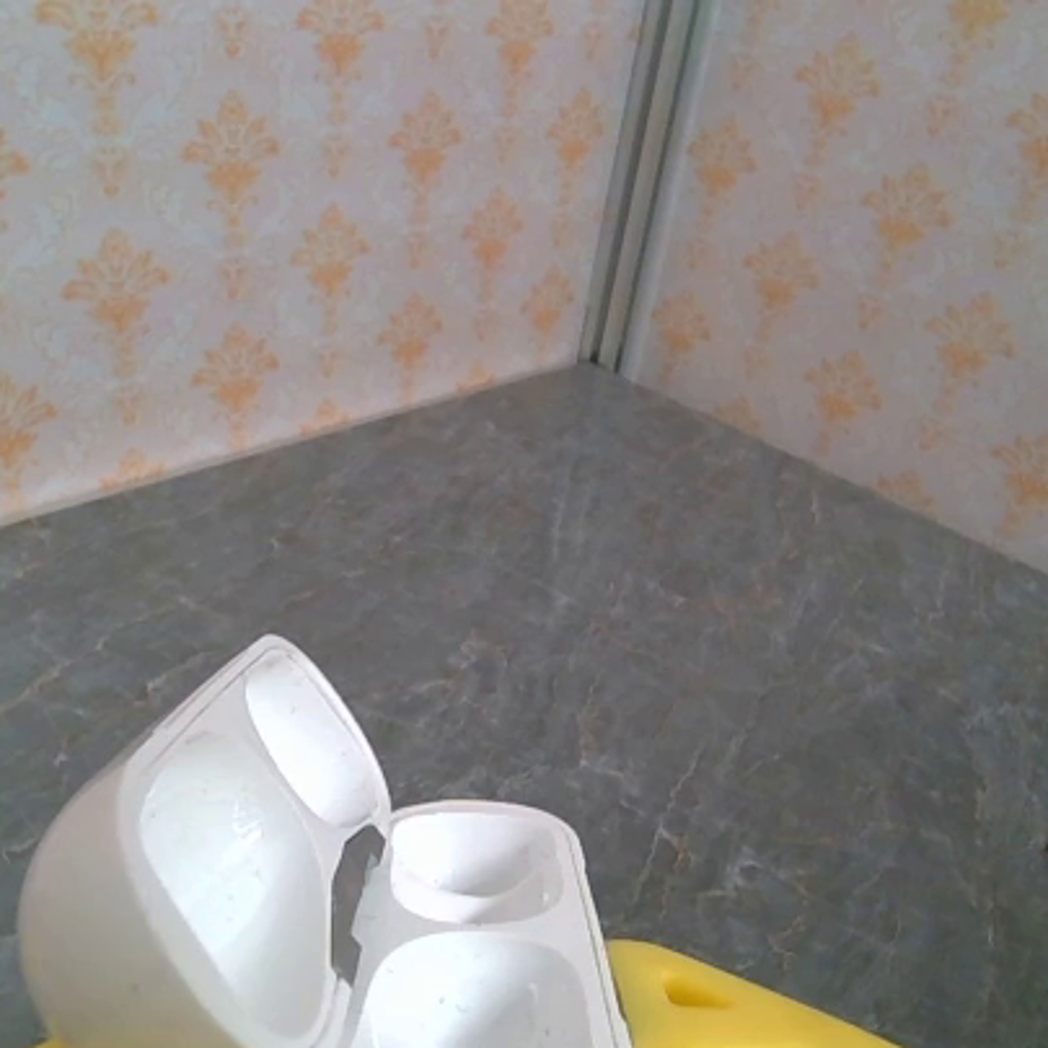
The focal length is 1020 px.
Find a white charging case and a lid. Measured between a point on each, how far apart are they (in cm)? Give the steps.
White charging case: at (239, 930), depth: about 6.3 cm
Lid: at (192, 891), depth: about 6.1 cm
Gap across the image: about 0.4 cm
Depth gap = 6.3 - 6.1 = 0.2 cm
Straight-line distance = sqrt(gap across the image^2 + depth gap^2) = sqrt(0.4^2 + 0.2^2) = 0.4 cm
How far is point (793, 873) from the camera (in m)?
0.383
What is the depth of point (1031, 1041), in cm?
33.4
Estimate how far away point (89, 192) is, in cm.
50.1
